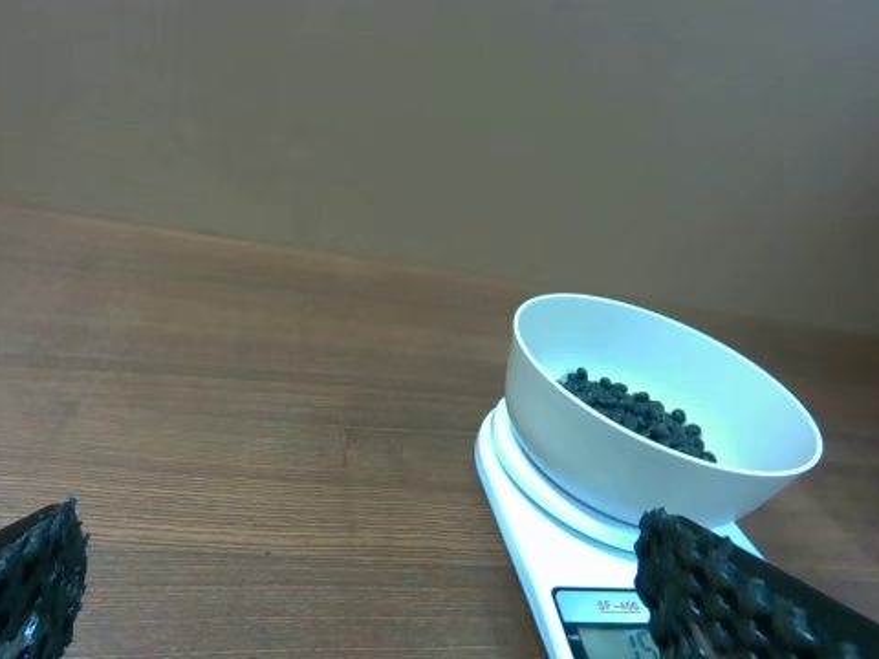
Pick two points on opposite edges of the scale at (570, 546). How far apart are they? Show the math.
True size: about 5.4 cm
Opposite edges: (512, 556), (609, 518)
Size in pixels = sqrt((609 - 512)^2 + (556 - 518)^2) = 104 px
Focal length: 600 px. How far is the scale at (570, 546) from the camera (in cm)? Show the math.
Depth = focal length * true size / size in pixels = 600 * 5.4 / 104 = 31.2 cm
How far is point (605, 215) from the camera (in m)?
0.65
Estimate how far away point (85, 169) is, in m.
0.55
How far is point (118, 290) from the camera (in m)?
0.47
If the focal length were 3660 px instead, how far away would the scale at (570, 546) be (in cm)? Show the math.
Depth = focal length * true size / size in pixels = 3660 * 5.4 / 104 = 190.0 cm
